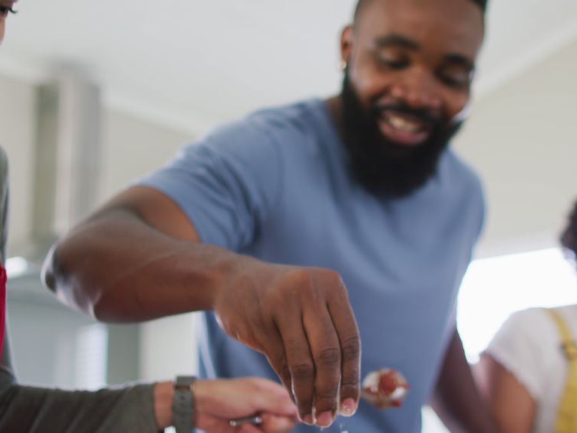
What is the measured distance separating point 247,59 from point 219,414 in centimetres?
312

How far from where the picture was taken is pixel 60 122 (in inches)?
144

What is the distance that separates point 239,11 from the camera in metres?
3.39

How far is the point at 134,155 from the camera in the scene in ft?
13.5

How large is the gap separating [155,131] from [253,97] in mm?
546

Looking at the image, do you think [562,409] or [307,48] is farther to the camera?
[307,48]

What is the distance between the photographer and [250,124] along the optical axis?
104 cm

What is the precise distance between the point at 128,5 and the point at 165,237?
2720 mm

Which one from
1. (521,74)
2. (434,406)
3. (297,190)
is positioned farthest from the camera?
(521,74)

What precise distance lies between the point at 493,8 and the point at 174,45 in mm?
1483

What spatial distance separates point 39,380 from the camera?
3.71m

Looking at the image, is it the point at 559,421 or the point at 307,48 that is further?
the point at 307,48

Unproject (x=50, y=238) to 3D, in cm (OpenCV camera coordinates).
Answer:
(-105, 10, 354)

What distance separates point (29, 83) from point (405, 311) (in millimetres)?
3057

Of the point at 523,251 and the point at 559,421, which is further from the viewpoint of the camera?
the point at 523,251

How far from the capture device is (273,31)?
141 inches

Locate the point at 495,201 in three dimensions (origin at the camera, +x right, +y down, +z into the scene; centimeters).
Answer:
(112, -8, 423)

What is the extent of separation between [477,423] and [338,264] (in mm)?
493

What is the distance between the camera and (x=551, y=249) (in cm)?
394

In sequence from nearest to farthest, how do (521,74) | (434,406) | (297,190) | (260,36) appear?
(297,190) → (434,406) → (260,36) → (521,74)

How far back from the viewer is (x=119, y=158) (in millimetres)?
4056

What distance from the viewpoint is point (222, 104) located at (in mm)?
4261

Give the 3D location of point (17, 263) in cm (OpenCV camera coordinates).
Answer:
(-115, 20, 341)
